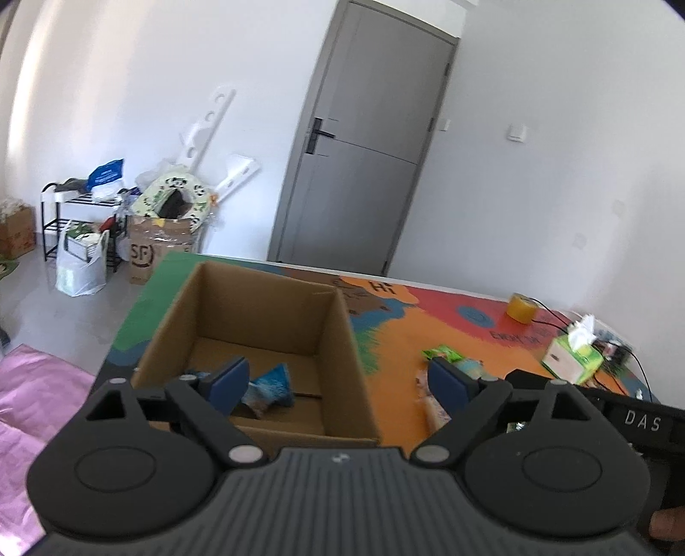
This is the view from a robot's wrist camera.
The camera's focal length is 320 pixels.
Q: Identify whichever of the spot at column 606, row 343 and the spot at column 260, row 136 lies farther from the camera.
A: The spot at column 260, row 136.
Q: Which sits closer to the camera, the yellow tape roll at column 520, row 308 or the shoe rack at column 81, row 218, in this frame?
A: I'd say the yellow tape roll.
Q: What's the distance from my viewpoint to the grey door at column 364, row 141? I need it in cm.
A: It's about 187.1 centimetres away.
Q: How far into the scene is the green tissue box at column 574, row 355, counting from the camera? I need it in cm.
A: Estimated at 46.5 centimetres.
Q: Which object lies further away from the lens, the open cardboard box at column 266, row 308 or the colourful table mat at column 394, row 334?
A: I'd go with the colourful table mat.
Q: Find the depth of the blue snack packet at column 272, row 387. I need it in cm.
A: Depth: 28.0 centimetres.
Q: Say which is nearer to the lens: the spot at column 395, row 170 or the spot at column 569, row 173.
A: the spot at column 569, row 173
